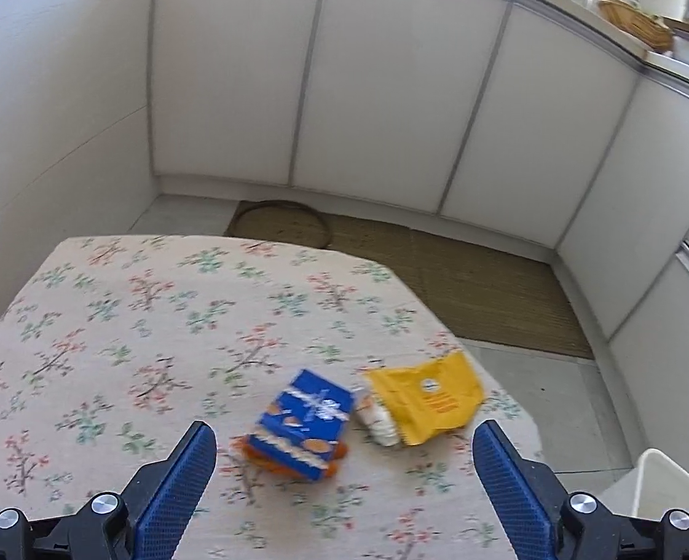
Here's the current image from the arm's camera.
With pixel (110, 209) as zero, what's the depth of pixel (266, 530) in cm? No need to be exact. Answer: -54
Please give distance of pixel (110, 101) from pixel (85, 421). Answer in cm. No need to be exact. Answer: 71
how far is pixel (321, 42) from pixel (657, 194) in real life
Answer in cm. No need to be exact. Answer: 82
